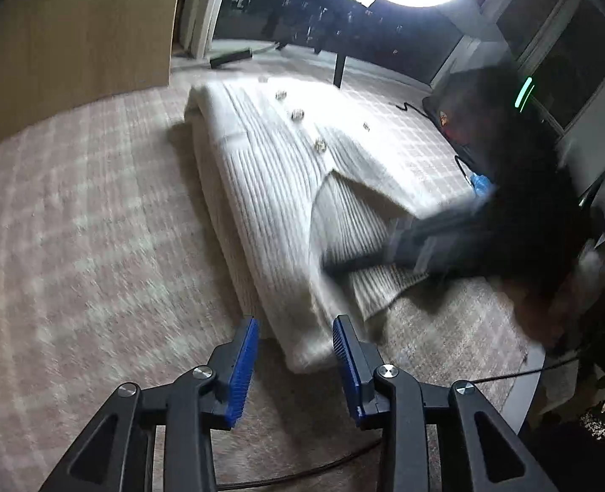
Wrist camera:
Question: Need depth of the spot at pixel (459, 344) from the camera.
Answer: 22.0 centimetres

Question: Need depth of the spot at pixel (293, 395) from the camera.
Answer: 15.1 centimetres

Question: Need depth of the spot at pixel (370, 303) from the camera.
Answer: 18.2 centimetres

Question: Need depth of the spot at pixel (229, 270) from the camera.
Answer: 18.1 centimetres

